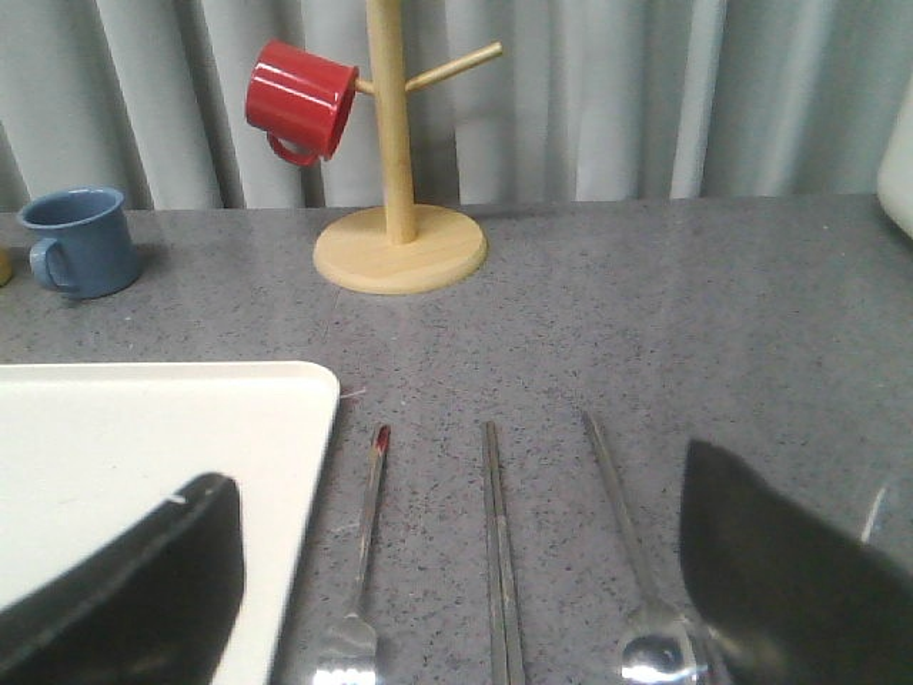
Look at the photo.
**Which object is closer to the gripper's fingertips in 3D space, the tray near [103, 438] or the fork near [347, 660]?**
fork

**Is the spoon near [664, 648] right or left of the gripper's fingertips from this viewpoint?**
right

**Does forward motion of 3 inches put the gripper's fingertips on the far side of the point level with the spoon near [664, 648]? Return a boolean.**
false

